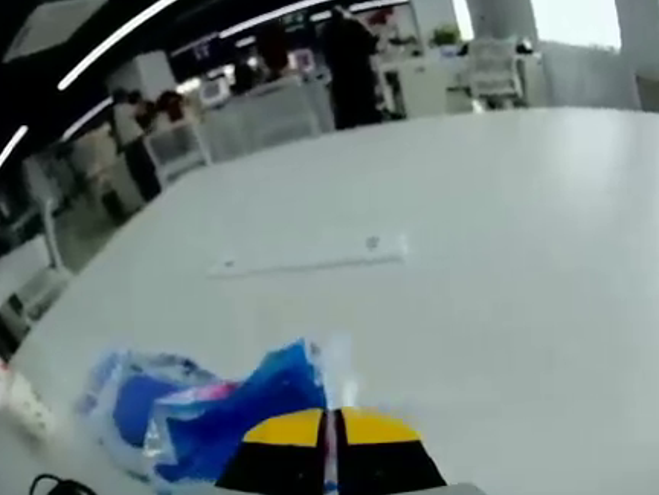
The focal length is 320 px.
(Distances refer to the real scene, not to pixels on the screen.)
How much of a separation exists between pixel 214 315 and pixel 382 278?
0.19 meters

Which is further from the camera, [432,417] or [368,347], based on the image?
[368,347]

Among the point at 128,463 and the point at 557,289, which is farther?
the point at 557,289

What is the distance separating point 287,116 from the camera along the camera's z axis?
0.98 meters

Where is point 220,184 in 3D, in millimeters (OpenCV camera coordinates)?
(-280, -166, 791)

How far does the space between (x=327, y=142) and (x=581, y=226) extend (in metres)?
0.65

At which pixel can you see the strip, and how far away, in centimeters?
(308, 255), 39.8 centimeters

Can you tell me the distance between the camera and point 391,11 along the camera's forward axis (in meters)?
4.19

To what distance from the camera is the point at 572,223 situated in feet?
1.01

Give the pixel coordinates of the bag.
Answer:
[199, 401]

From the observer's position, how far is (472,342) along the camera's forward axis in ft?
0.77

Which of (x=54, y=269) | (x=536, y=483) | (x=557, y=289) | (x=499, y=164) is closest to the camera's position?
(x=536, y=483)

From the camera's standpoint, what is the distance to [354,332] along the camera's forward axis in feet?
0.92

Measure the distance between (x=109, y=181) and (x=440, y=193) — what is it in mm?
4375

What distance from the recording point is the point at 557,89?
84.4 centimetres

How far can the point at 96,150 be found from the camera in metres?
3.30

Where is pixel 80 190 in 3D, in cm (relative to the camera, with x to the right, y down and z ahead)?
(-334.0, -82.5, 335.7)

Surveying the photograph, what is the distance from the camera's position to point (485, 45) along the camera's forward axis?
7.259 feet

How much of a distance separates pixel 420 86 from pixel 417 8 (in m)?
3.07
